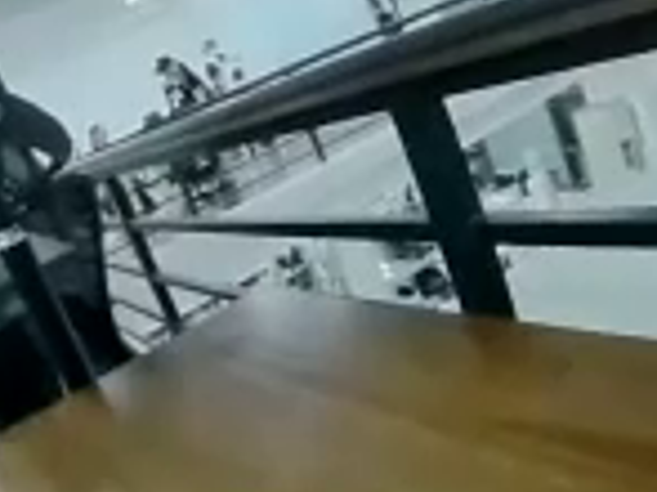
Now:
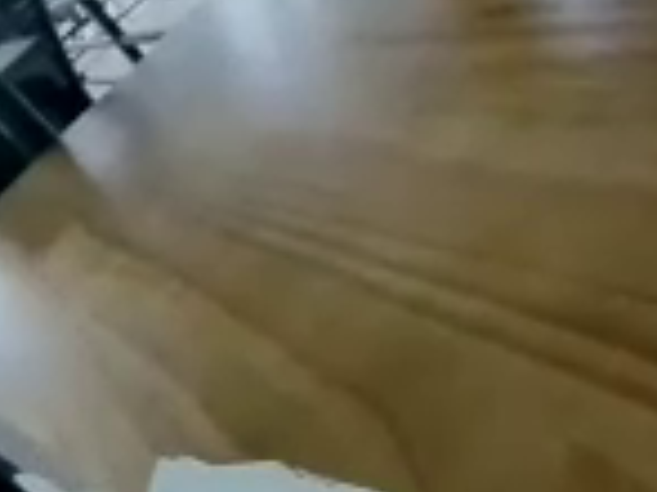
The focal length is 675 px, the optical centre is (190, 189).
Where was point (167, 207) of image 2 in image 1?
out of view
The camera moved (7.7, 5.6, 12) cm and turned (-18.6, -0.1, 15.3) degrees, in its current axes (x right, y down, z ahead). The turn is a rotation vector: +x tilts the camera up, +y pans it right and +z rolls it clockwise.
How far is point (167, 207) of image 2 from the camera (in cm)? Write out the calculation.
In image 1: out of view, so can't triangulate
Estimated depth: about 47.8 cm
